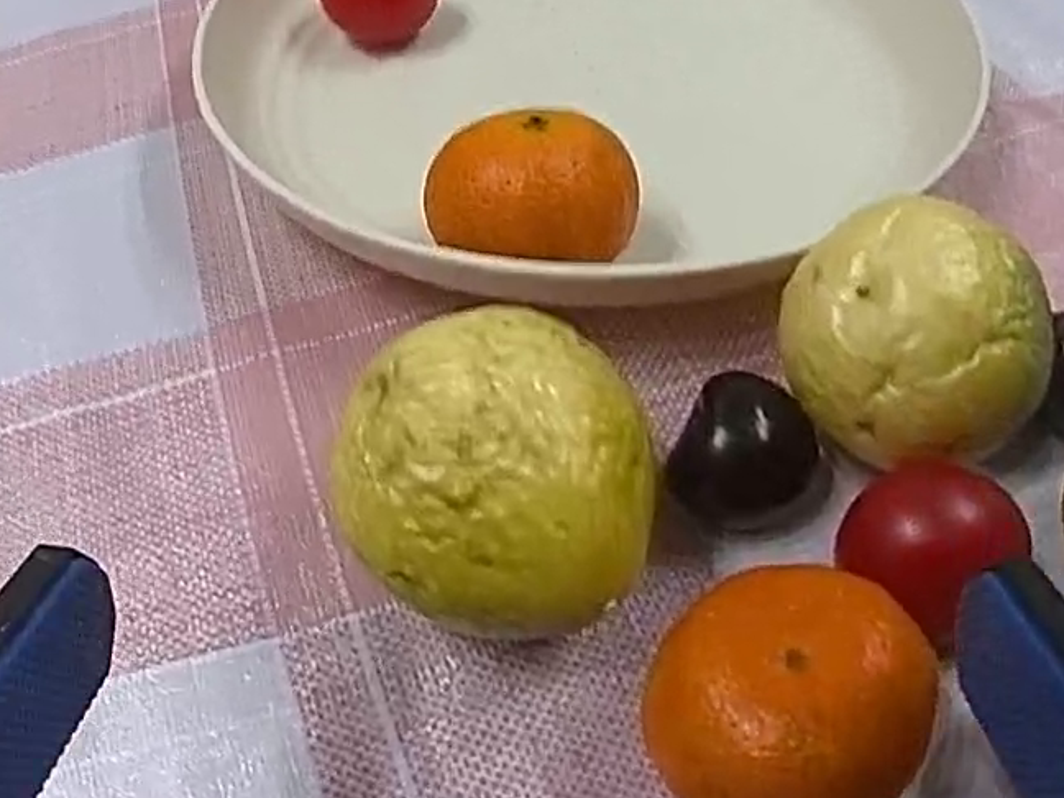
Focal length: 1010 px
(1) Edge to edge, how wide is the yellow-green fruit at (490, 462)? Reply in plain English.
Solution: Probably around 4.6 centimetres.
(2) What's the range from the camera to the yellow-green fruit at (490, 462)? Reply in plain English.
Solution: 12.9 centimetres, roughly.
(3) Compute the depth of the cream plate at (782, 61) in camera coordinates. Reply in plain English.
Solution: 26.5 centimetres or so.
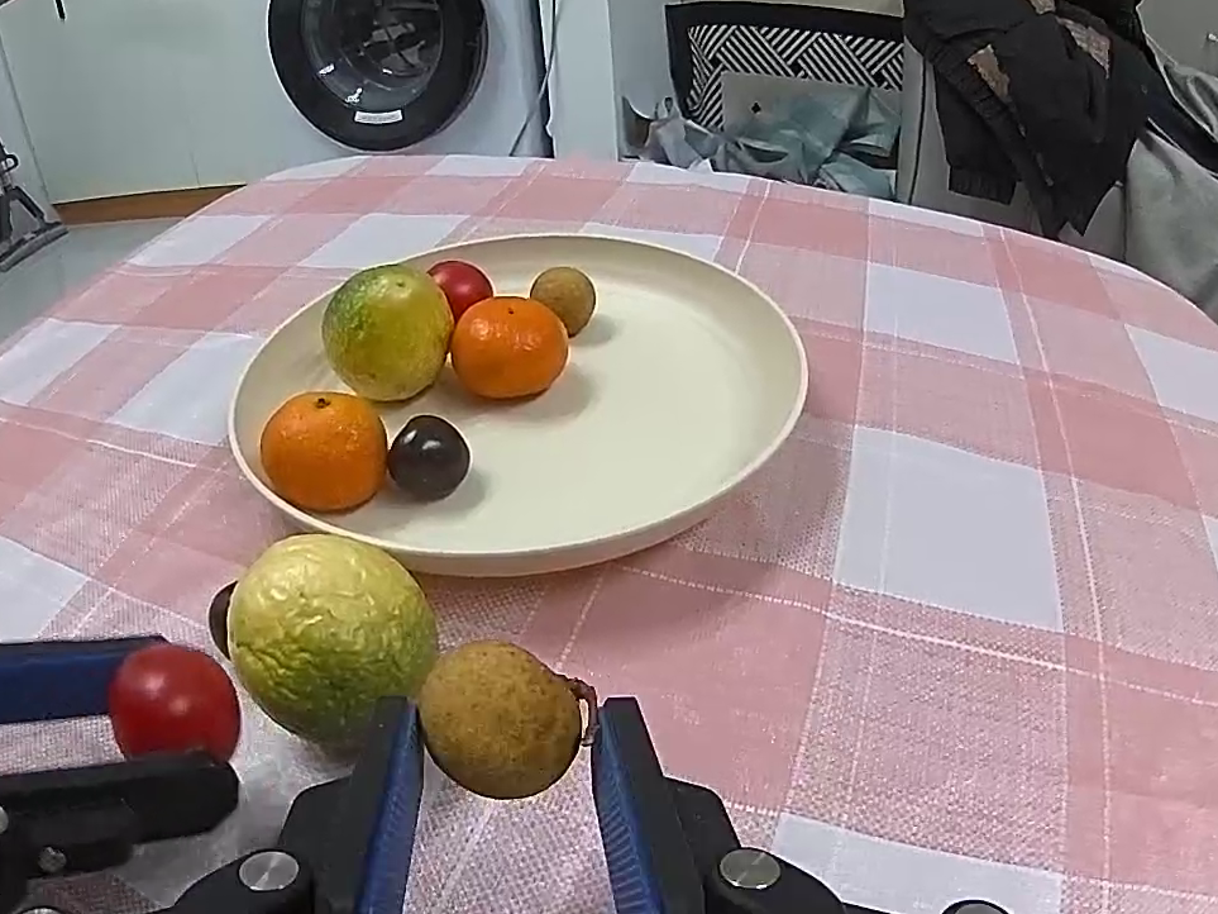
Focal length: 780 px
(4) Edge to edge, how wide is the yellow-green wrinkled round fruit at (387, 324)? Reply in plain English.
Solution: Probably around 4.4 centimetres.
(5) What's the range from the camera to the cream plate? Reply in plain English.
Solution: 26.5 centimetres, roughly.
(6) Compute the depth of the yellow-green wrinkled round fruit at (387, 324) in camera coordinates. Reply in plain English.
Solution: 25.2 centimetres or so.
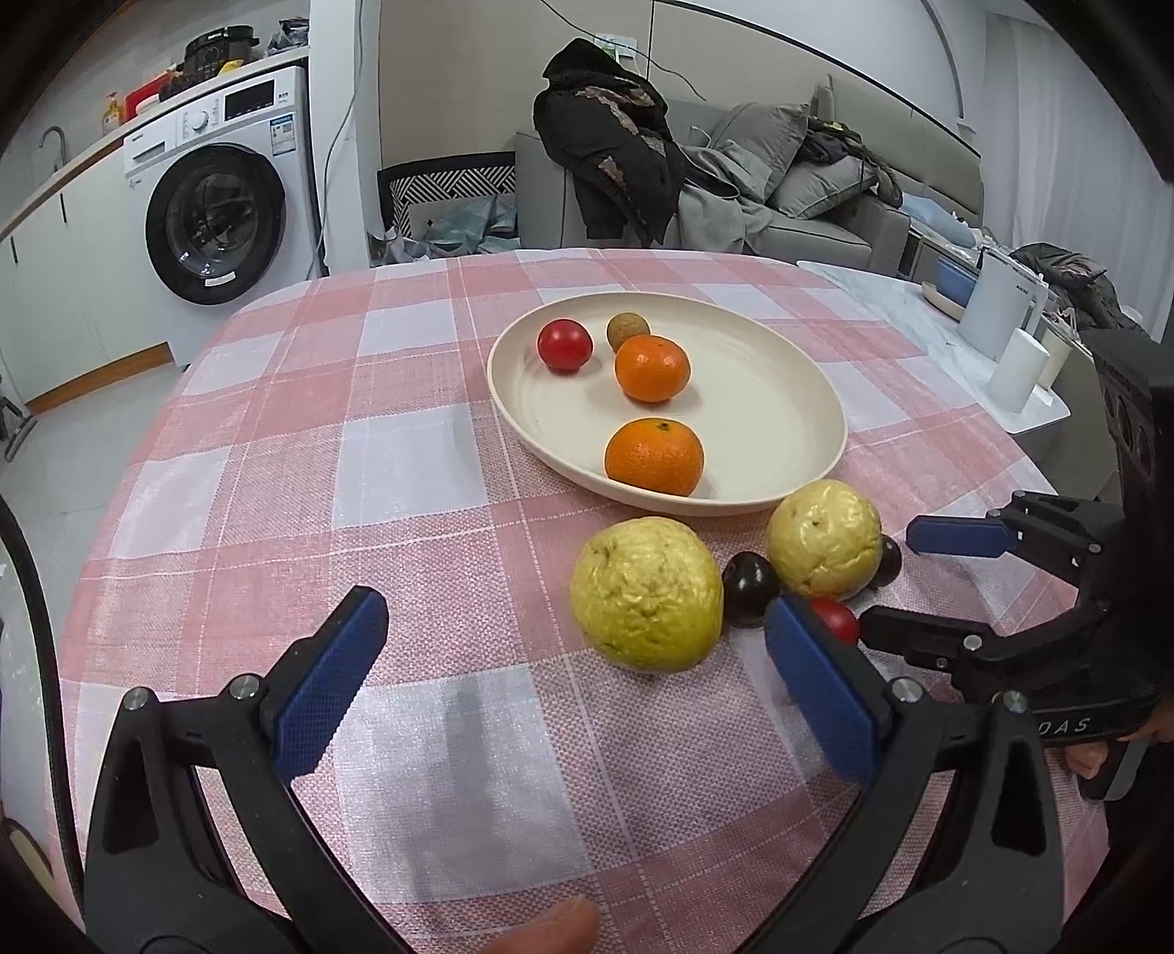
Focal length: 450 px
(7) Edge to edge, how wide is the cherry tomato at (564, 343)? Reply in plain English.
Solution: Probably around 3.2 centimetres.
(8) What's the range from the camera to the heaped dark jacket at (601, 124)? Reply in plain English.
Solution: 82.1 centimetres, roughly.
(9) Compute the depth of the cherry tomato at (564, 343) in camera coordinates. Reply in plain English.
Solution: 24.6 centimetres or so.
